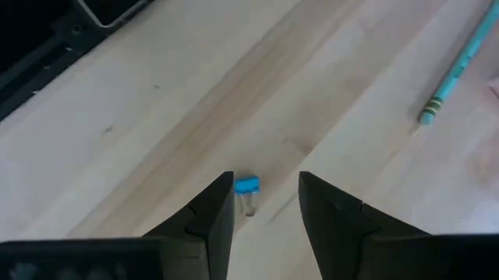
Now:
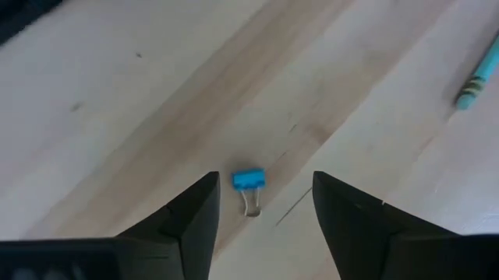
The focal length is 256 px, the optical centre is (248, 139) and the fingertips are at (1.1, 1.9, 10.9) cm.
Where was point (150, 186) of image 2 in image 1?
[167, 191]
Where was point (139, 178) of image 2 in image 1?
[159, 185]
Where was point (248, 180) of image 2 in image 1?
[246, 186]
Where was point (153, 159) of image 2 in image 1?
[169, 169]
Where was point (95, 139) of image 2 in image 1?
[123, 154]
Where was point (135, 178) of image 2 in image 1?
[155, 185]
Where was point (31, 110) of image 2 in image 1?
[72, 133]
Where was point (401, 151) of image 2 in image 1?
[372, 160]
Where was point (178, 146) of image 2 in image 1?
[189, 159]
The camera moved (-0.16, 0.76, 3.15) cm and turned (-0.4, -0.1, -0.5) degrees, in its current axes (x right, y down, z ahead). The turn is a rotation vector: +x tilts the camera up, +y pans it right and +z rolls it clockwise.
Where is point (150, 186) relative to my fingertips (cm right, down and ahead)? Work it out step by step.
In image 1: (167, 191)
Lens distortion: small
Without the rotation = (167, 191) rotated by (0.4, 0.1, 0.5) degrees = (167, 188)
Shift in x = 167 − 150 = 17 px
Pixels from centre = 167 − 248 = -81 px
Depth = (focal length × move right − pixels from centre × move ahead) ÷ shift = (256 × (-0.16) − (-81) × 3.15) ÷ 17 = (-40.96 − (-255.15)) ÷ 17 = 214.19 ÷ 17 = 12.6 cm
Right of the camera = (x − centre x) × depth ÷ focal length = (150 − 248) × 12.6 ÷ 256 = -4.8 cm
Down from the camera = (y − centre y) × depth ÷ focal length = (186 − 139) × 12.6 ÷ 256 = 2.3 cm
Offset = (right, down, depth) − fingertips = (-4.8, 2.3, 12.6) − (1.1, 1.9, 10.9) = (-5.9, 0.4, 1.7) cm
Between the fingers? no
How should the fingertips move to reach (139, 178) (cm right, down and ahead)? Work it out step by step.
In image 1: (159, 185)
Lens distortion: small
Without the rotation = (159, 185) rotated by (0.4, 0.1, 0.5) degrees = (159, 182)
Shift in x = 159 − 139 = 20 px
Pixels from centre = 159 − 248 = -89 px
Depth = (focal length × move right − pixels from centre × move ahead) ÷ shift = (256 × (-0.16) − (-89) × 3.15) ÷ 20 = (-40.96 − (-280.35)) ÷ 20 = 239.39 ÷ 20 = 12.0 cm
Right of the camera = (x − centre x) × depth ÷ focal length = (139 − 248) × 12.0 ÷ 256 = -5.1 cm
Down from the camera = (y − centre y) × depth ÷ focal length = (178 − 139) × 12.0 ÷ 256 = 1.8 cm
Offset = (right, down, depth) − fingertips = (-5.1, 1.8, 12.0) − (1.1, 1.9, 10.9) = (-6.2, -0.1, 1.1) cm
Between the fingers? no
